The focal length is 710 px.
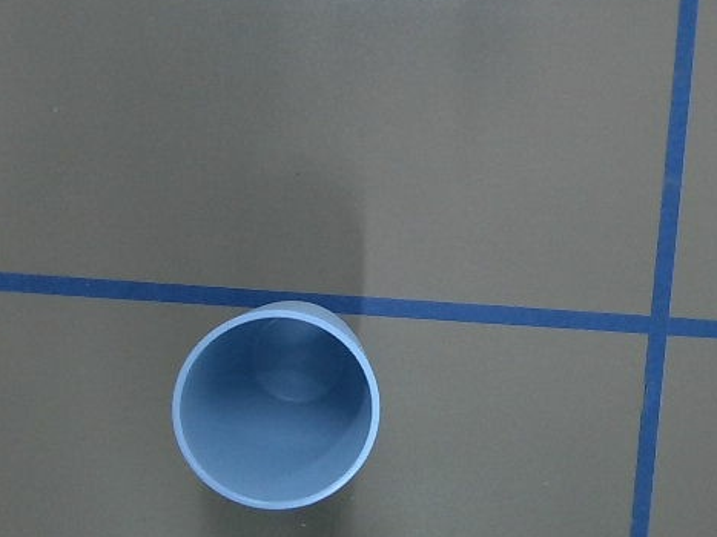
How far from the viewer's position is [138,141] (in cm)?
37.2

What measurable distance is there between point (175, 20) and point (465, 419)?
0.262 metres

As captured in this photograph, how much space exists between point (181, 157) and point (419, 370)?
0.170 metres

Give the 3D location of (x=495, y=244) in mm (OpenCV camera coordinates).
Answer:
(73, -13, 378)

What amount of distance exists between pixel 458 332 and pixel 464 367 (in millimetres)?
20

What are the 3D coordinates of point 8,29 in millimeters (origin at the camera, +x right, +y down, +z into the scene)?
(-180, -123, 366)

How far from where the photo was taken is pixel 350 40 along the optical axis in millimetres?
368

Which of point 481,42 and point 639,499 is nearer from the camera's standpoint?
point 481,42

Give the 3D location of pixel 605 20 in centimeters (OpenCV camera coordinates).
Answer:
(13.1, -13.2, 36.8)

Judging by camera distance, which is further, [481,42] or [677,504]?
[677,504]

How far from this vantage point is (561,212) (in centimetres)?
37.7

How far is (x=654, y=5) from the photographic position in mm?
367

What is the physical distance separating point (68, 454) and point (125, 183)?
0.149 metres

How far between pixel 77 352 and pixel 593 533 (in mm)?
297

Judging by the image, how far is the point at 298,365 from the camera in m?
0.382

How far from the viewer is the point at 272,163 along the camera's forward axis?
37.3 cm

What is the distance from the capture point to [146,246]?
0.377 m

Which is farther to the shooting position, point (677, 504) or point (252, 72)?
point (677, 504)

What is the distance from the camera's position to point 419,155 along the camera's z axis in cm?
37.4

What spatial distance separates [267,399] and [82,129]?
17.1 cm

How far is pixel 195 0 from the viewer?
1.199 feet
